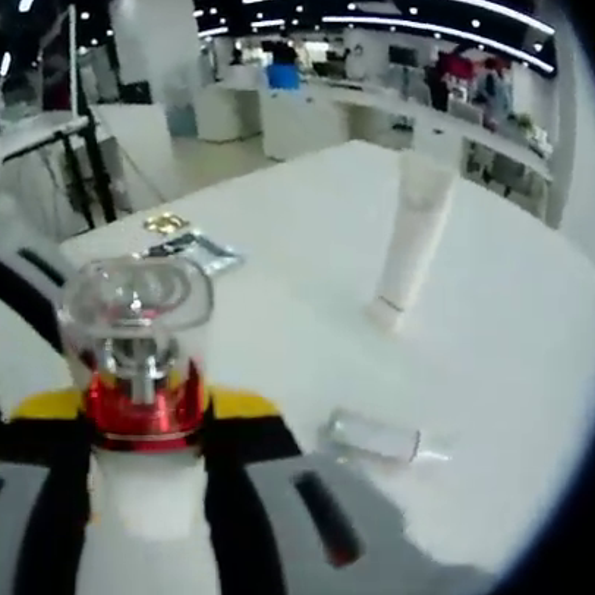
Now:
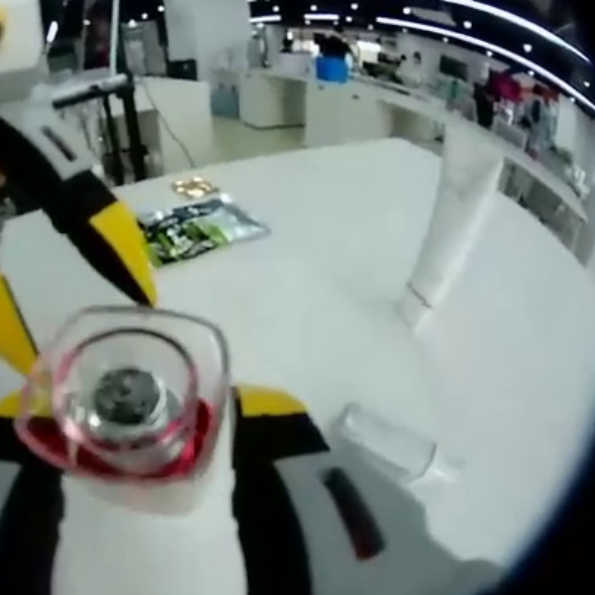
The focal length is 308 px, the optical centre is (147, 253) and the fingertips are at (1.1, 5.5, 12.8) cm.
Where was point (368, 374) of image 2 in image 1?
[349, 380]
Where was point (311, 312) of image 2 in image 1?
[291, 332]
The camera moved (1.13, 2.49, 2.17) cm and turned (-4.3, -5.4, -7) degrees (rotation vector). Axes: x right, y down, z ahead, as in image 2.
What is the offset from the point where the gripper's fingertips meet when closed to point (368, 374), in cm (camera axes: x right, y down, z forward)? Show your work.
Match in image 1: (349, 380)
Lens distortion: too large to triangulate
Estimated depth ≈ 18.8 cm
Right of the camera ≈ 18.1 cm
Down from the camera ≈ 9.9 cm
From the fingertips = (right, down, depth) − fingertips = (18.1, 9.9, 18.8) − (1.1, 5.5, 12.8) = (17.0, 4.4, 6.0) cm
Would the fingertips close on that exact spot? no
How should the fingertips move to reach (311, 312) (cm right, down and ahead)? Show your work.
Match in image 1: (291, 332)
Lens distortion: too large to triangulate
Estimated depth ≈ 25.4 cm
Right of the camera ≈ 15.3 cm
Down from the camera ≈ 5.6 cm
From the fingertips = (right, down, depth) − fingertips = (15.3, 5.6, 25.4) − (1.1, 5.5, 12.8) = (14.2, 0.1, 12.6) cm
Would the fingertips close on that exact spot? no
